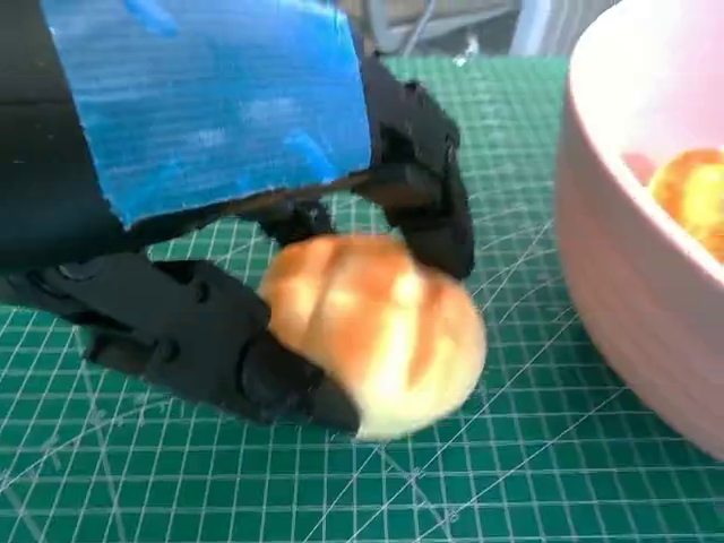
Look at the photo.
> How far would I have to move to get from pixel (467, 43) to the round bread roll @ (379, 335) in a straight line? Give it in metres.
Approx. 1.22 m.
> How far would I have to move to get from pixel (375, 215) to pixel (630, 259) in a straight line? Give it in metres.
Approx. 0.14 m.
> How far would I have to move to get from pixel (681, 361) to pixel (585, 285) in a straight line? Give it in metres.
Approx. 0.03 m.
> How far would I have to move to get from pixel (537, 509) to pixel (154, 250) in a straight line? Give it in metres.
Approx. 0.19 m.
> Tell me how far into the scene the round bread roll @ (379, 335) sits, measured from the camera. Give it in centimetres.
Approx. 13 cm.
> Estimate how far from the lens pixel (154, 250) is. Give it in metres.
Approx. 0.21 m.
